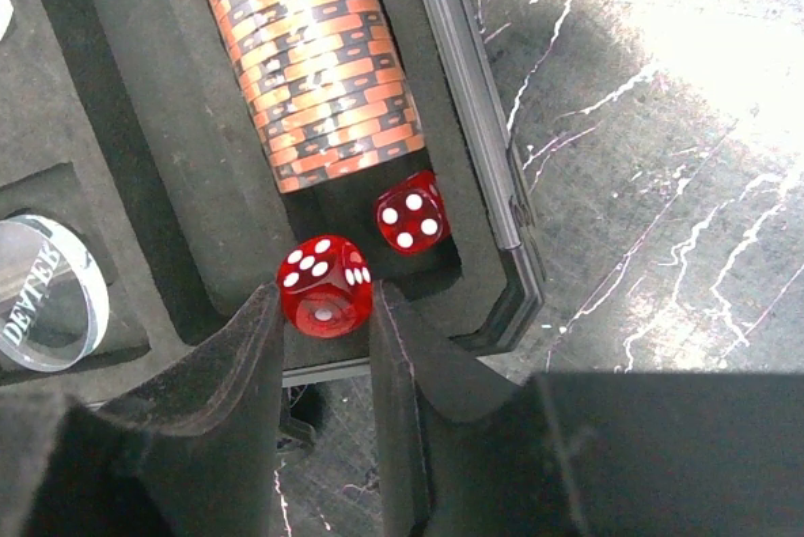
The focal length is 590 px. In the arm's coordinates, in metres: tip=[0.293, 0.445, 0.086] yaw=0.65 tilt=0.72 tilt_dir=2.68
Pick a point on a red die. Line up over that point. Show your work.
Red die: at (323, 286)
Going straight down, the gripper lands at: (329, 292)
Gap right in the picture ≈ 0.003 m
Gap up in the picture ≈ 0.006 m
Picture right, in the arm's axes = (cos(yaw), sin(yaw)) = (cos(0.65), sin(0.65)) = (0.796, 0.605)
Picture up, in the arm's axes = (-sin(yaw), cos(yaw)) = (-0.605, 0.796)
Move = gap right × picture right + gap up × picture up = 0.003 × (0.796, 0.605) + 0.006 × (-0.605, 0.796) = (-0.001, 0.007) m
Goal = tip + move = (0.293, 0.445) + (-0.001, 0.007) = (0.292, 0.452) m
Length of the move = √((-0.001)² + 0.007²) = 0.007 m
Already lined up (within 0.02 m)? 0.007 < 0.02, so yes
